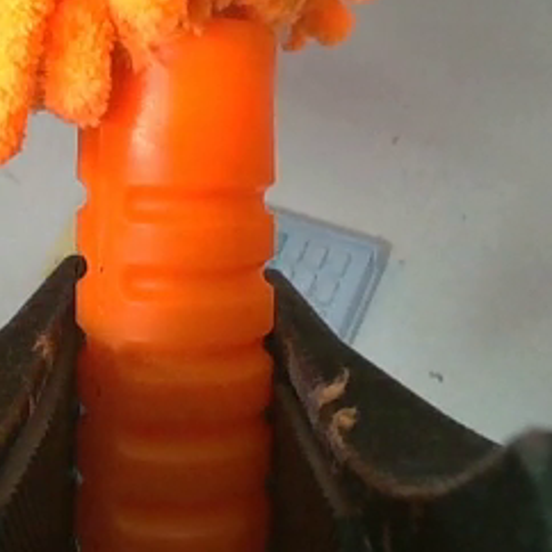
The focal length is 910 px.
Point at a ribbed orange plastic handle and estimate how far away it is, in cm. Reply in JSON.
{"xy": [179, 158], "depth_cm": 10.2}
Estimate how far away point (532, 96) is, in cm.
39.6
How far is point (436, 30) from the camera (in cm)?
43.2
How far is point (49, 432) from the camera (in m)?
0.083
